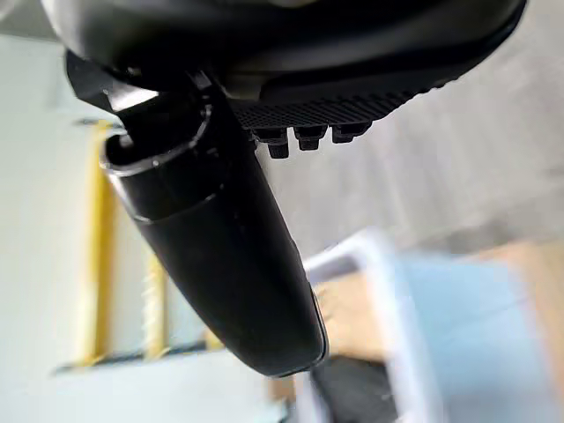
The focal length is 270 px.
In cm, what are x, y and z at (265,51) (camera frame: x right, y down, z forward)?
(-0.2, -2.9, 4.7)

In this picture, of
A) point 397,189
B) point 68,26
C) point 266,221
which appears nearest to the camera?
point 68,26

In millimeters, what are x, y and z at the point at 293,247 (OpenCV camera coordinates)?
(4, 8, 76)

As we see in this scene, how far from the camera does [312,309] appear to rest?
0.084 metres

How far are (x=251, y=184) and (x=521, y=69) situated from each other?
805 millimetres

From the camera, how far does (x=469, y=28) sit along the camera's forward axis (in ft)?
0.142

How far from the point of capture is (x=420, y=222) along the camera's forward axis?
2.736 feet

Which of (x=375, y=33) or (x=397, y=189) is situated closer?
(x=375, y=33)

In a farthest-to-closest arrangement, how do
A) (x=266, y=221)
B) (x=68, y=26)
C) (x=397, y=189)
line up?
1. (x=397, y=189)
2. (x=266, y=221)
3. (x=68, y=26)

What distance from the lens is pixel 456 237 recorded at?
73.0cm

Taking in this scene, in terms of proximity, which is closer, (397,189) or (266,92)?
(266,92)

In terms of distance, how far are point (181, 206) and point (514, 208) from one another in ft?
2.535

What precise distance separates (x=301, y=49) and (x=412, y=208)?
0.919m

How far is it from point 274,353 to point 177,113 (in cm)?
7.3

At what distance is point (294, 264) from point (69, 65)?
0.064m

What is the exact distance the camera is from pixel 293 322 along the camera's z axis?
0.255 feet

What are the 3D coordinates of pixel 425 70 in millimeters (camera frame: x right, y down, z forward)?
(27, -28, 50)

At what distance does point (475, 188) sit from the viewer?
678 millimetres

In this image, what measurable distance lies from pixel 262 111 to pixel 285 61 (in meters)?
0.020

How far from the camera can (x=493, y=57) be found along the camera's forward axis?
62.5 centimetres

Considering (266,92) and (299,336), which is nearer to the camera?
(266,92)

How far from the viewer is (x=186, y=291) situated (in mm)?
66

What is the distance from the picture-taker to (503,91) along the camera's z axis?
0.609 m
